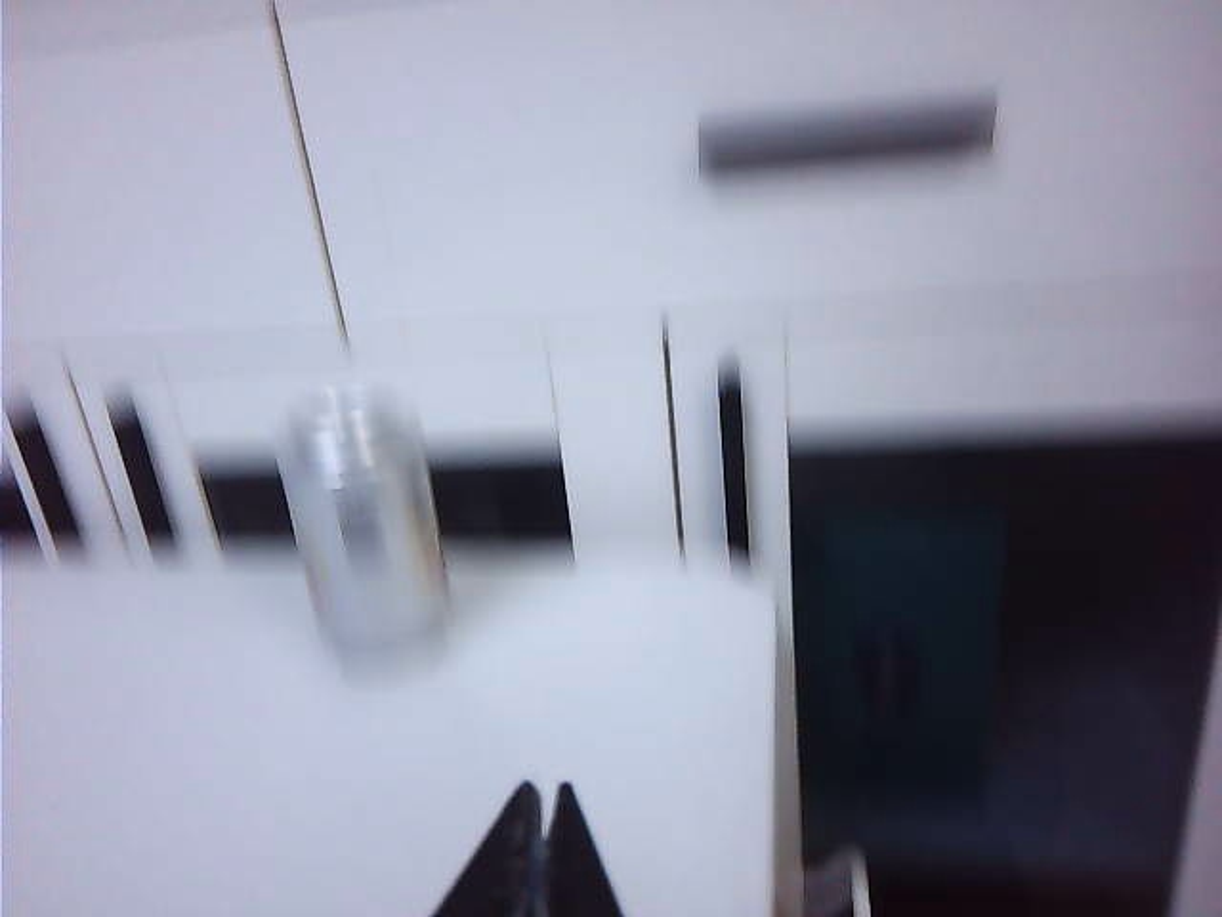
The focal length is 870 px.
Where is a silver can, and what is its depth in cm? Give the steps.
Location: (365, 526)
Endpoints: (295, 533), (434, 506)
Span in pixels = √((434 - 295)² + (533 - 506)²) = 142 px
Actual span ≈ 6.4 cm
Distance = focal length × actual span / span in pixels = 870 × 6.4 / 142 = 39.2 cm
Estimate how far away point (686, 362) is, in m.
0.519
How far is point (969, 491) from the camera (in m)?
0.529
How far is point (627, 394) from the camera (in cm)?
53.2
